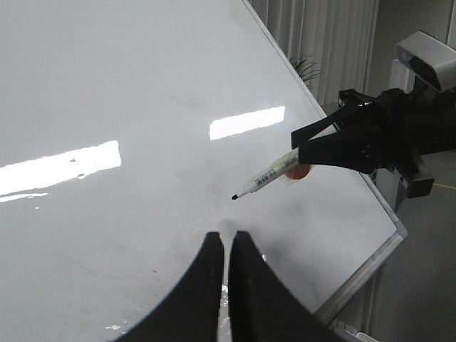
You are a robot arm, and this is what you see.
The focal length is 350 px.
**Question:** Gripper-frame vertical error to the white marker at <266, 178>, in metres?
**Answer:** Down 0.077 metres.

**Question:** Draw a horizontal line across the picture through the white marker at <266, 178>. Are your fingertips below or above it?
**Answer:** Below.

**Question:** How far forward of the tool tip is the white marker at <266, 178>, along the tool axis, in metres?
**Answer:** Approximately 0.235 metres.

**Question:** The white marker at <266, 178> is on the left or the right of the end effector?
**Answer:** Right!

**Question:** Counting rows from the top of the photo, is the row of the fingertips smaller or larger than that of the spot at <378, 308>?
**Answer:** Smaller.

